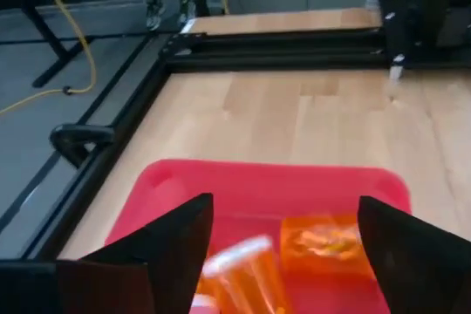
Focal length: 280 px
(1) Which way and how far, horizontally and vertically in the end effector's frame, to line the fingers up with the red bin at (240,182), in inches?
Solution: 1.0 inches left, 1.4 inches down
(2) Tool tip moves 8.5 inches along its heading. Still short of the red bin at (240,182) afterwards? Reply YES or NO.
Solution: NO
